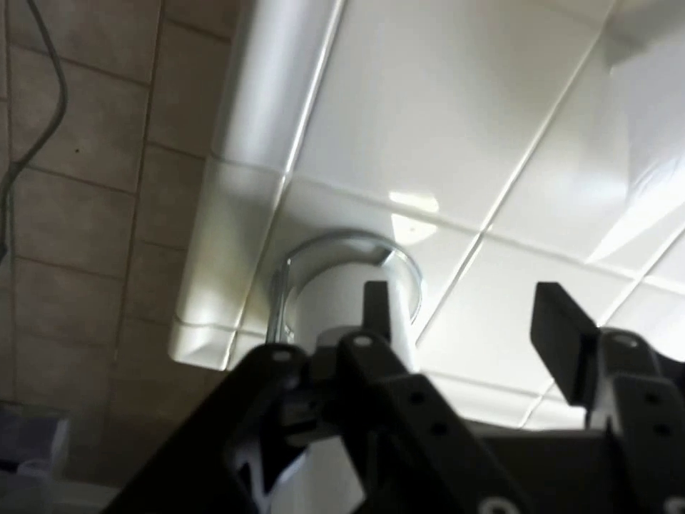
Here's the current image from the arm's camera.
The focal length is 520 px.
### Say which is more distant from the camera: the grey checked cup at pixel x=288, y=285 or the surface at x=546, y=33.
Not in the image.

